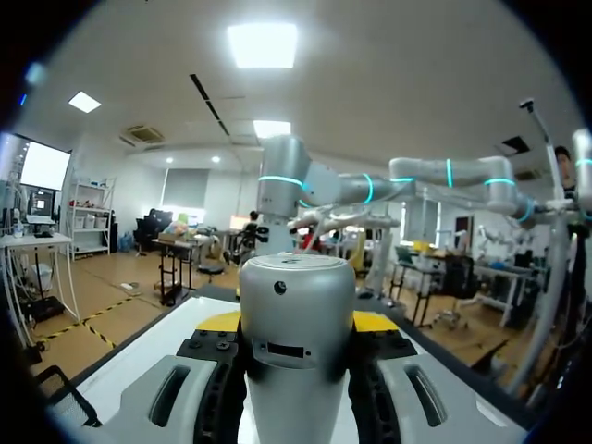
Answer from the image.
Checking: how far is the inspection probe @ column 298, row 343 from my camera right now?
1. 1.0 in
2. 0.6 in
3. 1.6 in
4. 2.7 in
4
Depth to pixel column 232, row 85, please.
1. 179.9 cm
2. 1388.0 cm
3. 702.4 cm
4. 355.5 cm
1
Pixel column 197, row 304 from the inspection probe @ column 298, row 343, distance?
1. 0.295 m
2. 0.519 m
2
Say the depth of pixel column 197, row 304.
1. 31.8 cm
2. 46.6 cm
2
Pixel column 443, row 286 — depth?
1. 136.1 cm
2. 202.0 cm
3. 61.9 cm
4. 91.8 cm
2
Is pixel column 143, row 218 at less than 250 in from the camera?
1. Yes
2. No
1
